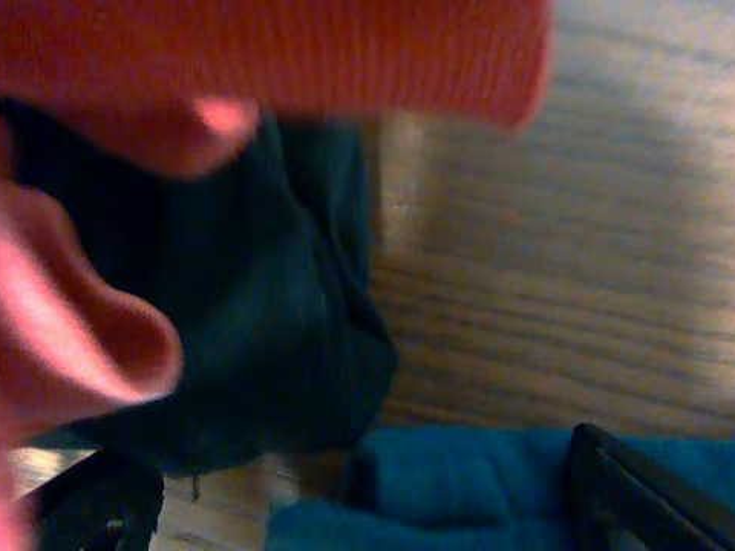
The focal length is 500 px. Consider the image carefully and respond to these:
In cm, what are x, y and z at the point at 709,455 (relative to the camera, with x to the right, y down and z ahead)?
(6.6, 3.5, 9.6)

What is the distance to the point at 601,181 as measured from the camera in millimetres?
108

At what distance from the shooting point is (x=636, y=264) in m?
0.10

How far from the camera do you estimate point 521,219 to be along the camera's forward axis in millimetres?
108

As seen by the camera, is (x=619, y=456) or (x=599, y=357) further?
(x=599, y=357)

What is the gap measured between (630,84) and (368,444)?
3.78 inches

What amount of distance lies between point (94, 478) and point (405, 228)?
0.242ft

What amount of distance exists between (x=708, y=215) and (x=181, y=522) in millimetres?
130

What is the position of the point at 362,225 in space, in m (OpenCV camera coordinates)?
(-0.001, -0.010, 0.104)

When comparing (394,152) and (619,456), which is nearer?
(619,456)

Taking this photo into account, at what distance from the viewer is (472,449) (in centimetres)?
10.0

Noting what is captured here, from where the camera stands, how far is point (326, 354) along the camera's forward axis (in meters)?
0.08

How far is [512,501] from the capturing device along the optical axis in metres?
0.10

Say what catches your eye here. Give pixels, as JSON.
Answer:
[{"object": "orange-red garment", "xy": [245, 63]}, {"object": "black garment", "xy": [245, 308]}]

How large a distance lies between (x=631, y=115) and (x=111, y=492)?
124 mm

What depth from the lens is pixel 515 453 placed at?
0.10 metres

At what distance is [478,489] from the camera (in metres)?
0.10
